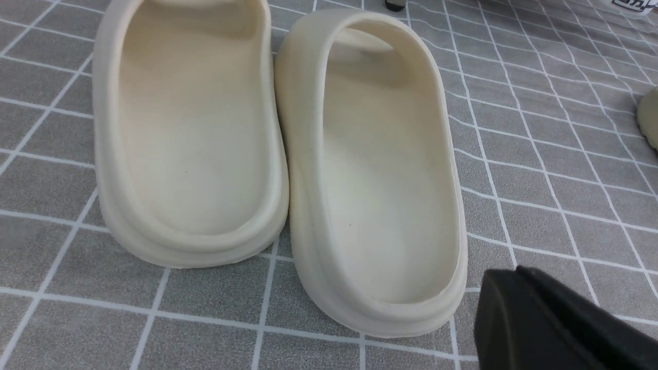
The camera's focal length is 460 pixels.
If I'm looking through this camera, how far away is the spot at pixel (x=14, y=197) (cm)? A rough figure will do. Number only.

23

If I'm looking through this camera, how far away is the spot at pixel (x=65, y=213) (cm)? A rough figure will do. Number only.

23

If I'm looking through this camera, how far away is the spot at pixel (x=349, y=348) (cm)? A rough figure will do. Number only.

21

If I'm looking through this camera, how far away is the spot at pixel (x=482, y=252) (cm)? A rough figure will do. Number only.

27

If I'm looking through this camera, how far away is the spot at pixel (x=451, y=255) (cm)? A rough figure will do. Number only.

23

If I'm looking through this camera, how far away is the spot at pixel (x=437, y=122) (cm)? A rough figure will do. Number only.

28

